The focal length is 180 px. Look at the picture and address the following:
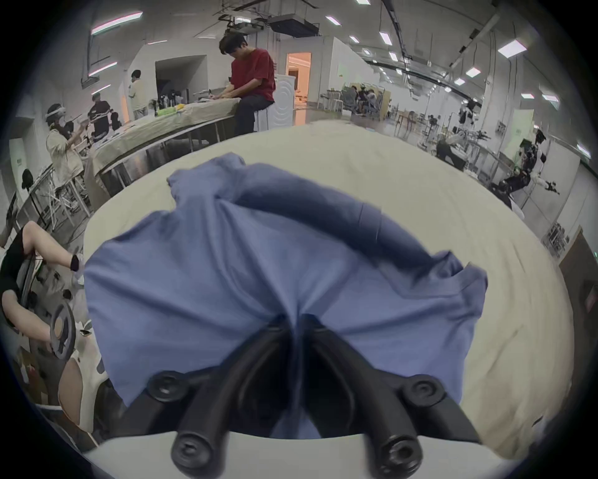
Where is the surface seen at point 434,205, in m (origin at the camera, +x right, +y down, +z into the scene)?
(0.262, -0.068, 0.276)

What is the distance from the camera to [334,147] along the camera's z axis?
440mm

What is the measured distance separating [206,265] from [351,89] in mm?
7035

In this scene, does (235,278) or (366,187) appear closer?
(235,278)

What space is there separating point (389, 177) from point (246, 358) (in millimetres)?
392

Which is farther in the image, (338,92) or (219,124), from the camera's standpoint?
(338,92)

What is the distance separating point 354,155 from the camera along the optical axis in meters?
0.409

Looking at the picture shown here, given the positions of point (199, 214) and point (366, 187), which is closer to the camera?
point (199, 214)

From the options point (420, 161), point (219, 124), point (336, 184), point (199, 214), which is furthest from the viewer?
point (219, 124)

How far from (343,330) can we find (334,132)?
681mm

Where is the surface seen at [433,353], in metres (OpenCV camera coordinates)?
(0.113, 0.095, 0.099)

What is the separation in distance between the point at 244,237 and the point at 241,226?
0.013m

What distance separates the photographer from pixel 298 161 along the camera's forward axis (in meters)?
0.340

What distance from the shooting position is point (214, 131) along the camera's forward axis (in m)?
1.155

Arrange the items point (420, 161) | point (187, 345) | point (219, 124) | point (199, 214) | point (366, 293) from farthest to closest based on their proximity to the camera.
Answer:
point (219, 124), point (420, 161), point (199, 214), point (366, 293), point (187, 345)

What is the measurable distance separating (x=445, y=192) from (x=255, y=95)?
1.592 metres

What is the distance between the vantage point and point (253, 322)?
114mm

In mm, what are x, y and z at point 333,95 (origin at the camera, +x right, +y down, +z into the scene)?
(1213, -5146, 4844)

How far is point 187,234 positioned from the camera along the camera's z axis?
6.20 inches

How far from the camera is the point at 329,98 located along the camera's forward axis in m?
4.771

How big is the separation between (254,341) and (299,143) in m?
0.479

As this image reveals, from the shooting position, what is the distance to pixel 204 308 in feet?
0.376

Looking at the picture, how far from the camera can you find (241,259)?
0.459ft
